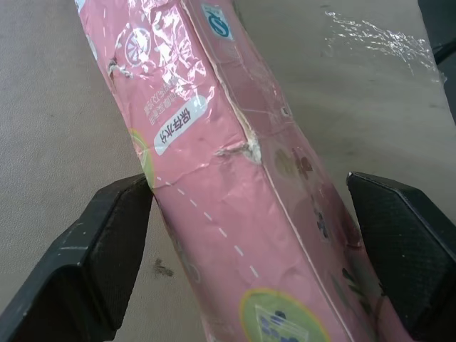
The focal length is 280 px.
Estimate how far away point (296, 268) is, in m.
0.061
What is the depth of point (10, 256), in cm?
9.9
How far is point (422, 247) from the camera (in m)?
0.063
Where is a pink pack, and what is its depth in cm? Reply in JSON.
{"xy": [228, 178], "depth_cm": 6.7}
